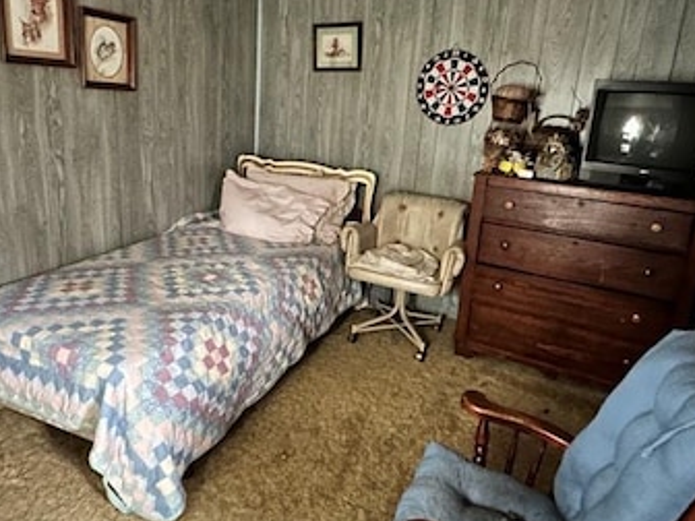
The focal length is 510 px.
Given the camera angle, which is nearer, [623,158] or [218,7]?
[623,158]

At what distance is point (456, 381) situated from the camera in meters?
2.80

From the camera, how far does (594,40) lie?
284 centimetres

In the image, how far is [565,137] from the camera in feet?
9.09

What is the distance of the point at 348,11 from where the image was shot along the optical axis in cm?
328

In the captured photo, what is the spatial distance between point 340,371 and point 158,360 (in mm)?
1229

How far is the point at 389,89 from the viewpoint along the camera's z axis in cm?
330

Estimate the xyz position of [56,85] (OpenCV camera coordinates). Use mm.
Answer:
(-1430, -864, 2368)

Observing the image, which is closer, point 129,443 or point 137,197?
point 129,443

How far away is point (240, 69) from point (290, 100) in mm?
411

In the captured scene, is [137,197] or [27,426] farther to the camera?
[137,197]

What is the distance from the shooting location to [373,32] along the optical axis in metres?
3.25

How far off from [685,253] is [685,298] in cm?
22

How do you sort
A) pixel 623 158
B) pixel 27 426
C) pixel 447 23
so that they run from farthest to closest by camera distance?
pixel 447 23 → pixel 623 158 → pixel 27 426

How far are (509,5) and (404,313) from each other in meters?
1.95

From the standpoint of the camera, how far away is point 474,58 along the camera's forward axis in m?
3.06

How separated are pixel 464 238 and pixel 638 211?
94 centimetres

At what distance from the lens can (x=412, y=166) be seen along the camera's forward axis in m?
3.40

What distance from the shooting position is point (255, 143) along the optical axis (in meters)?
3.81

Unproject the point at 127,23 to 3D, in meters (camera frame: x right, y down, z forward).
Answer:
(-1.21, -1.30, 2.64)

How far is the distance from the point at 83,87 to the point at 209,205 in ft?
4.04

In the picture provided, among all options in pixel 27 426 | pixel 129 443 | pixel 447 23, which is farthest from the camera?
pixel 447 23

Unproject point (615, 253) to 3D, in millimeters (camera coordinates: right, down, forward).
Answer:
(1315, -50, 2581)
